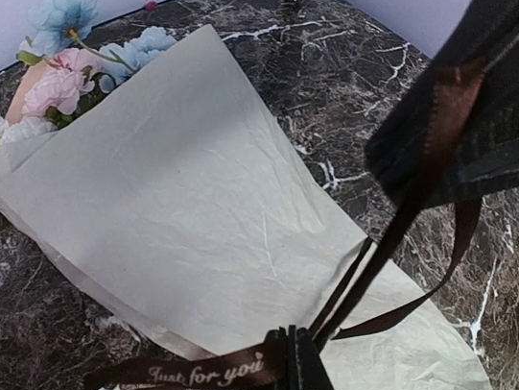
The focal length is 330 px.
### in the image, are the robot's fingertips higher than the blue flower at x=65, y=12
No

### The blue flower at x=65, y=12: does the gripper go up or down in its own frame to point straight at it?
up

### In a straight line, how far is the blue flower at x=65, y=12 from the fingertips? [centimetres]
27.5

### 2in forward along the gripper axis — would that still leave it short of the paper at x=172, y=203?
Yes

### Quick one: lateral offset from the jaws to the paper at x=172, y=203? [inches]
left: 2.9

